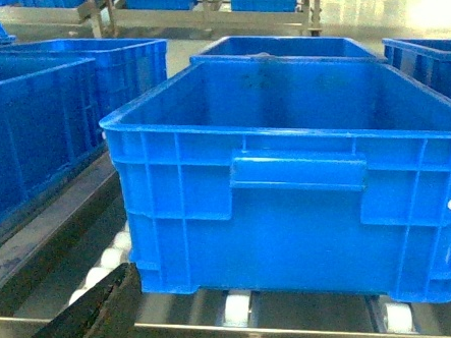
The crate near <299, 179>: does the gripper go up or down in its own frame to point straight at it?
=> down
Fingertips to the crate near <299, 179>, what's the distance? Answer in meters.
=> 0.214
